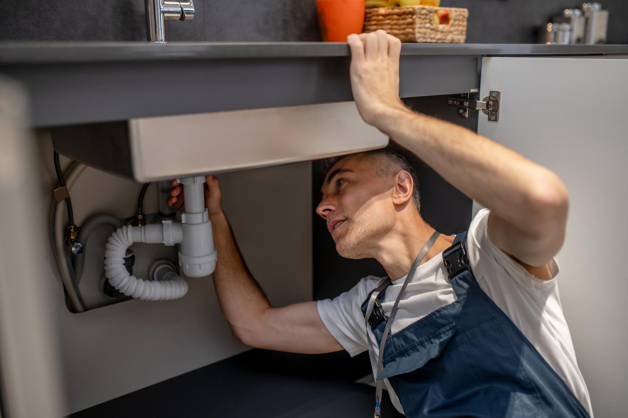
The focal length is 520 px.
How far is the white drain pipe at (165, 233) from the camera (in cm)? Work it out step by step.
Endpoints: (181, 178), (180, 297)
Physical size ≈ 27.3 cm
Size in pixels = sqrt((181 - 180)^2 + (297 - 178)^2) = 119 px
Depth = focal length * physical size / size in pixels = 520 * 27.3 / 119 = 119.3 cm
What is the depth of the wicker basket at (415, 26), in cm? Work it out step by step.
Endpoints: (364, 21), (467, 25)
Physical size ≈ 24.9 cm
Size in pixels = sqrt((467 - 364)^2 + (25 - 21)^2) = 103 px
Depth = focal length * physical size / size in pixels = 520 * 24.9 / 103 = 125.7 cm
